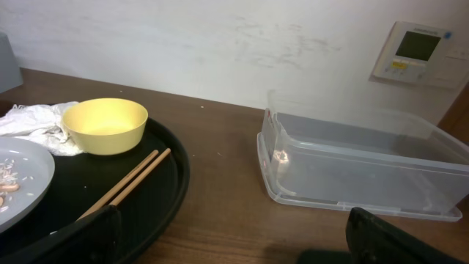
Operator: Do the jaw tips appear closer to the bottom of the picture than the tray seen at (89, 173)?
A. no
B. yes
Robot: B. yes
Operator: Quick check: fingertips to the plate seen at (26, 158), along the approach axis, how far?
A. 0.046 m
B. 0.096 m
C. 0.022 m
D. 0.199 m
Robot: D. 0.199 m
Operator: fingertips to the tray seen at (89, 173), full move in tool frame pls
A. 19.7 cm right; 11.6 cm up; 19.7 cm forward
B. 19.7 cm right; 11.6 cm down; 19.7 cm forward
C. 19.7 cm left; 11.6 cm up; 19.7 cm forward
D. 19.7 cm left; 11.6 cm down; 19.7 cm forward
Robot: D. 19.7 cm left; 11.6 cm down; 19.7 cm forward
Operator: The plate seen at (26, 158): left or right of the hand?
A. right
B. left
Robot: B. left
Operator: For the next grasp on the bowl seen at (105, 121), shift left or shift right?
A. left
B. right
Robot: A. left
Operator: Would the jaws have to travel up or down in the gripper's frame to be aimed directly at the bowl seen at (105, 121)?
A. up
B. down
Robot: B. down
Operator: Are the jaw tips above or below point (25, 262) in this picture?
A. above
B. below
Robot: A. above
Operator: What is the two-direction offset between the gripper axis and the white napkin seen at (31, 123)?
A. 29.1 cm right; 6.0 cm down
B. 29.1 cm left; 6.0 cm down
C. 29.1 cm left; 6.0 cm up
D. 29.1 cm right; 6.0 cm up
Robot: B. 29.1 cm left; 6.0 cm down
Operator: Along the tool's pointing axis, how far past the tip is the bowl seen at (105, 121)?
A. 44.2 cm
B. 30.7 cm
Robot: B. 30.7 cm
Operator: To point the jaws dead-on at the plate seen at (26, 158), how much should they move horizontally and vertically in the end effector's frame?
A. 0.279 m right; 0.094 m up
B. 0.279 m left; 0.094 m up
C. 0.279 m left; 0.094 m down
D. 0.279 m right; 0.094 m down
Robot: C. 0.279 m left; 0.094 m down
